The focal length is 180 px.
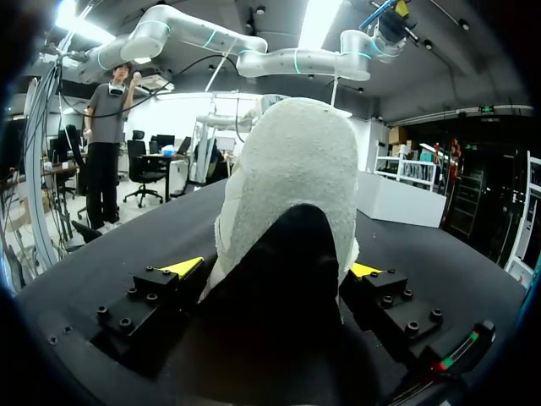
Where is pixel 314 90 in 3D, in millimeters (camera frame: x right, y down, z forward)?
(1145, -2968, 4105)

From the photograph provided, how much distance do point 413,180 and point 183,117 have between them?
19.590 ft

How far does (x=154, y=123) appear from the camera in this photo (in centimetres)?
421.2

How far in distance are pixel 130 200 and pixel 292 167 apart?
123.32 inches

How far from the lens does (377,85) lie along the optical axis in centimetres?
331.9

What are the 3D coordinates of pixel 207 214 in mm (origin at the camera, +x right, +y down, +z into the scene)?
(-93, 21, 248)

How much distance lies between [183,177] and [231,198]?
255.4 centimetres

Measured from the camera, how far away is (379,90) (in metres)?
3.465

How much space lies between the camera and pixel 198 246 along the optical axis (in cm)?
15.9

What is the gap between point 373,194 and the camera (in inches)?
14.62

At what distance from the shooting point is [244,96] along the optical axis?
13.853 ft

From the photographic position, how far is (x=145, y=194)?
236.2cm

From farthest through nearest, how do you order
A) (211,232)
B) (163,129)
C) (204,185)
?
1. (163,129)
2. (204,185)
3. (211,232)

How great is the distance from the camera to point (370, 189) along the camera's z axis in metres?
0.387

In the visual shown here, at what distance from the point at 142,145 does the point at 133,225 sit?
3015 millimetres

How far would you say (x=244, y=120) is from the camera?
1.512 metres

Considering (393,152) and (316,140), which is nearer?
(316,140)

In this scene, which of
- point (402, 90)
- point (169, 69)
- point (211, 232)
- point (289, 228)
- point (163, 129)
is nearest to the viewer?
point (289, 228)

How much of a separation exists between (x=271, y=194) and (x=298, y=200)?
0.010 metres

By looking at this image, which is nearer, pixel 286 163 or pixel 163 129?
pixel 286 163

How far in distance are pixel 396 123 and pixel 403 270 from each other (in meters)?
5.415

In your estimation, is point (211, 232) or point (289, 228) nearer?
point (289, 228)

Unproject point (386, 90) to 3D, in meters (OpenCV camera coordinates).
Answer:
(3.045, -2.879, 3.354)
